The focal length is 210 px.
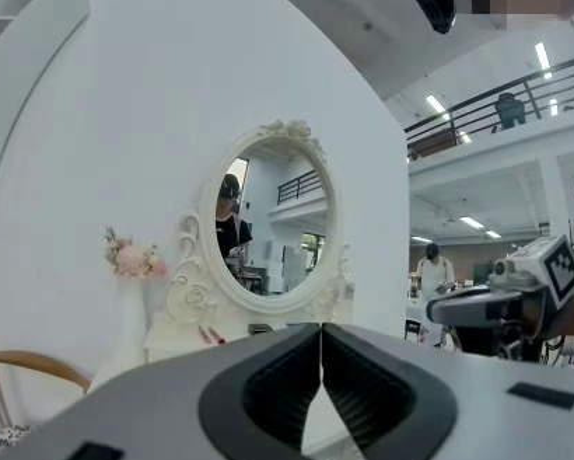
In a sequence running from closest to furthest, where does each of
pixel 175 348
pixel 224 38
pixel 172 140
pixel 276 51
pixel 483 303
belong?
1. pixel 483 303
2. pixel 175 348
3. pixel 172 140
4. pixel 224 38
5. pixel 276 51

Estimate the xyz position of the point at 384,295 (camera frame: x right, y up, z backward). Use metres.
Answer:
(0.482, -0.336, -0.973)

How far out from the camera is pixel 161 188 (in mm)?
589

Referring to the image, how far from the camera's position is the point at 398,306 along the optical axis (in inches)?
40.55

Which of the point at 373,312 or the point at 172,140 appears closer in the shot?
the point at 172,140

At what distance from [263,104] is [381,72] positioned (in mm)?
4777

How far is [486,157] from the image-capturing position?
6.981 feet

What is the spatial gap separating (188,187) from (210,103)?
0.315 meters

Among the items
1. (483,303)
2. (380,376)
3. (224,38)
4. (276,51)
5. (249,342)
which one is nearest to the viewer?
(380,376)

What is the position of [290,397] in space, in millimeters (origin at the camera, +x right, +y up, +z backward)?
(-1, -71, -77)

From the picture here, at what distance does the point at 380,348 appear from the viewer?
73 mm

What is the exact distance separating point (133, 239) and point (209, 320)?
0.315 meters

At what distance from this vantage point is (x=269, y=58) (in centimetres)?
79.8

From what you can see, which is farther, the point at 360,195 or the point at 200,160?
the point at 360,195

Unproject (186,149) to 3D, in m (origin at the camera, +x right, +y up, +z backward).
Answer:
(-0.321, 0.249, -0.627)

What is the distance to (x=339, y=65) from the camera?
1041 mm

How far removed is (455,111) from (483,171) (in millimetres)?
1437

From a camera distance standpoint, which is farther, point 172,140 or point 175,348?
point 172,140

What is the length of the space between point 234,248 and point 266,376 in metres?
0.648

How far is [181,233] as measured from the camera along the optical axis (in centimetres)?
59.5

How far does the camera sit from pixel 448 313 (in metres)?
0.178

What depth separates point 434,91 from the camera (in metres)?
3.573

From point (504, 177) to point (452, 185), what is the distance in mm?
854
